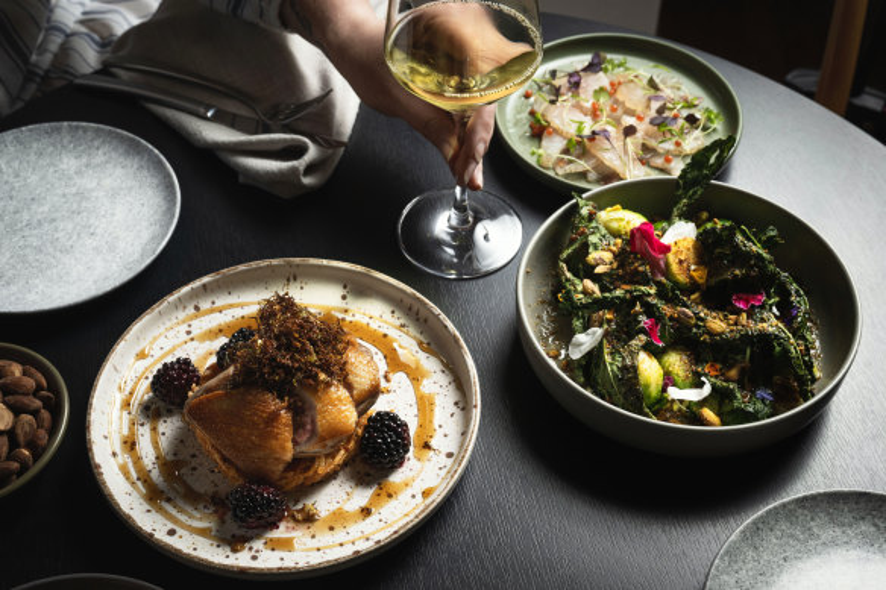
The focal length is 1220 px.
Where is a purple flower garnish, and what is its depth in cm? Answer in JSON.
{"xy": [650, 247], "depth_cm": 78.5}
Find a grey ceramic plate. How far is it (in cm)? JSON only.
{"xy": [788, 257], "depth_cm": 81.0}
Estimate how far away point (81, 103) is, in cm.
95.1
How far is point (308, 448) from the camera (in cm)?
70.5
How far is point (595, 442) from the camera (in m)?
0.749
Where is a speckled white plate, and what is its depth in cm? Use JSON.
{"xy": [342, 502], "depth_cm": 71.3}
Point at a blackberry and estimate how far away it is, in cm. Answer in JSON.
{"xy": [386, 440], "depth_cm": 71.5}
